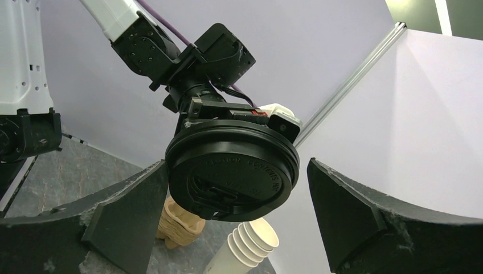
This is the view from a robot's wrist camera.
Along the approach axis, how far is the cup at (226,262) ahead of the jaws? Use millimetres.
The remaining forward travel before the fingers are even with the cup at (226,262) is 41 mm.
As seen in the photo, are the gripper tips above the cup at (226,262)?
Yes.
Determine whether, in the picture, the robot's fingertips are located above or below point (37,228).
The robot's fingertips appear above point (37,228) in the picture.
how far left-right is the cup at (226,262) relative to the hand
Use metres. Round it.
To be in line with the cup at (226,262), the fingertips should slide 0.03 m to the left.
